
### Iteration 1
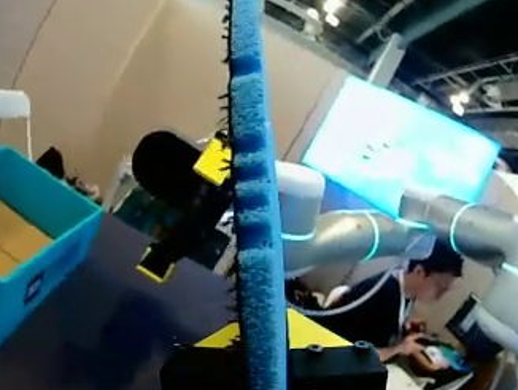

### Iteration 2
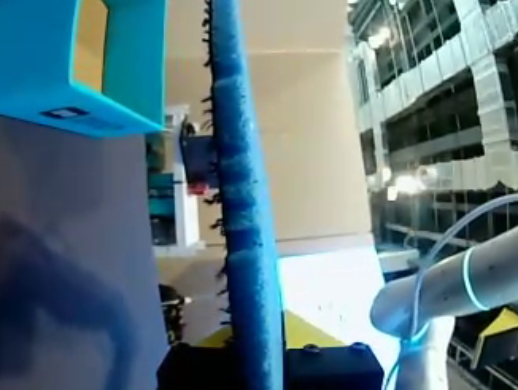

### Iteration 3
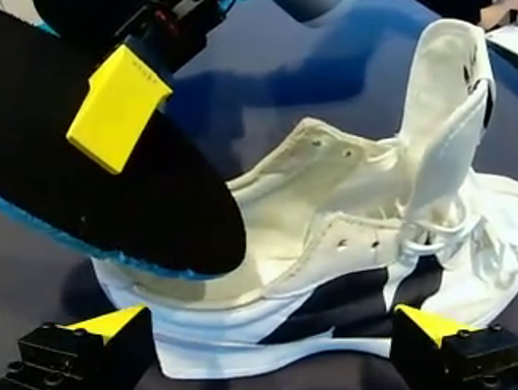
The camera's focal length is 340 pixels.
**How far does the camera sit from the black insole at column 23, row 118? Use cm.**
7 centimeters

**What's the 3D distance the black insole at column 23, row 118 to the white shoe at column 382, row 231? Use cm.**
13 centimeters

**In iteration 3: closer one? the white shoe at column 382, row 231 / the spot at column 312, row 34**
The white shoe at column 382, row 231

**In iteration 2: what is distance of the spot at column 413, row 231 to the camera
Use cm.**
695 centimeters

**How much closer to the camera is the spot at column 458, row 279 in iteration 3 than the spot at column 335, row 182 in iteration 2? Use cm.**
223 centimeters

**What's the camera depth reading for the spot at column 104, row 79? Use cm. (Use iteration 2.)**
62 centimeters

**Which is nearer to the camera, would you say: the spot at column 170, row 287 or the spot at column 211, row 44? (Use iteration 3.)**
The spot at column 170, row 287

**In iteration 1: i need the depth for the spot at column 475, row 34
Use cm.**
476 centimeters

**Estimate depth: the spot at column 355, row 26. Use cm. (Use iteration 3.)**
58 centimeters

